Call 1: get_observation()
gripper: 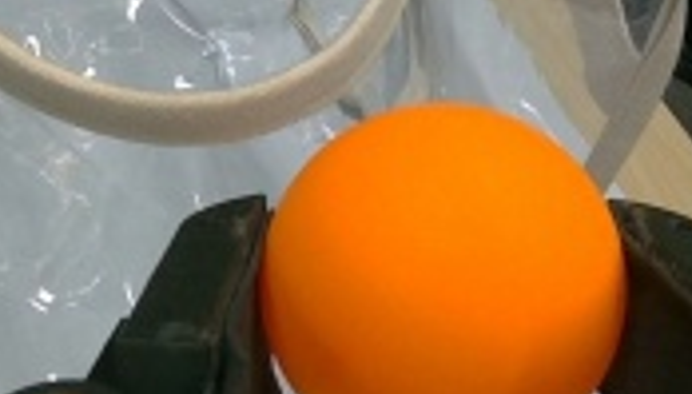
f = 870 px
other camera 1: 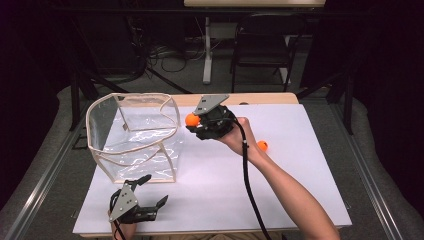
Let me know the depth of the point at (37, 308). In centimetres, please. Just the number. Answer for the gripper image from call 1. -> 32.3
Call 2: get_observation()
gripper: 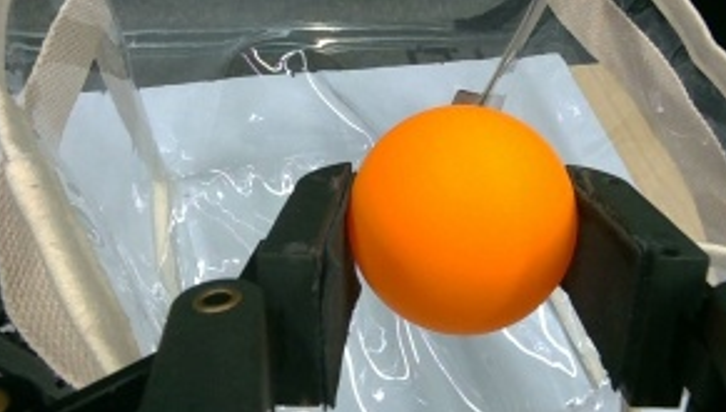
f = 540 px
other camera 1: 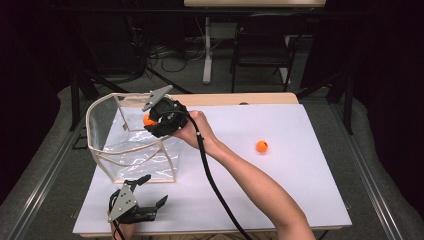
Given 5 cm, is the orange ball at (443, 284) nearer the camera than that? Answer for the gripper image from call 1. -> Nope.
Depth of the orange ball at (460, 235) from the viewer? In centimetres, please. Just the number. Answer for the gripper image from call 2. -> 8.3
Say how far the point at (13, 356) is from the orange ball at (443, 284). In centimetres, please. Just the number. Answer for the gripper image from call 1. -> 26.7
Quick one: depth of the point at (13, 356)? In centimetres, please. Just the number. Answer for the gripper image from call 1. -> 31.1
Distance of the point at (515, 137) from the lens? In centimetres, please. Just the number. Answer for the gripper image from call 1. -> 9.5
